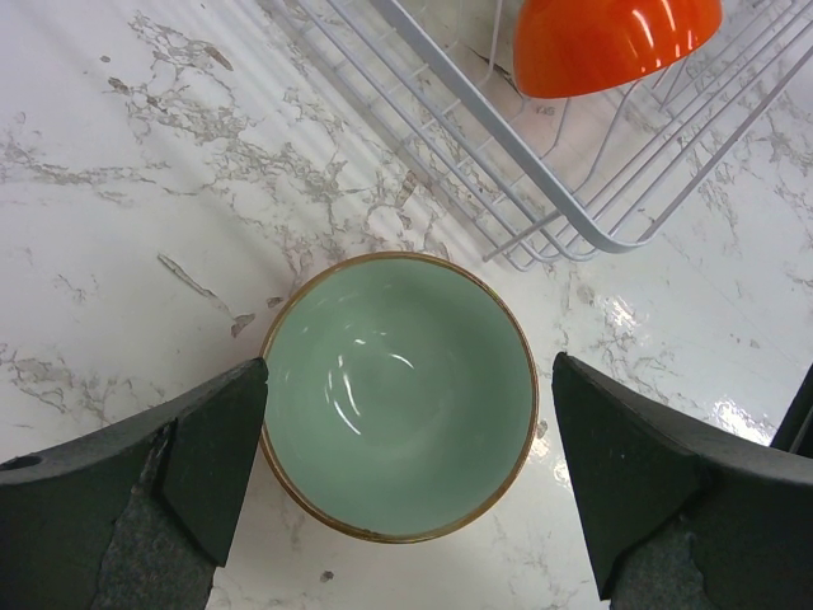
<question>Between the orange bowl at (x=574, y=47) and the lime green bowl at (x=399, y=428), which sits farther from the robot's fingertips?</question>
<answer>orange bowl</answer>
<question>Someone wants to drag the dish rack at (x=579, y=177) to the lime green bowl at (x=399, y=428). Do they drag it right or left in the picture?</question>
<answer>left</answer>
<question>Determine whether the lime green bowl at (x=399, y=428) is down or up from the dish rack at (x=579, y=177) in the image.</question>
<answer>down</answer>
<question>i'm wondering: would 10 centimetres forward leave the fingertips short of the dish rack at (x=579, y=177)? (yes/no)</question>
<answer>yes</answer>
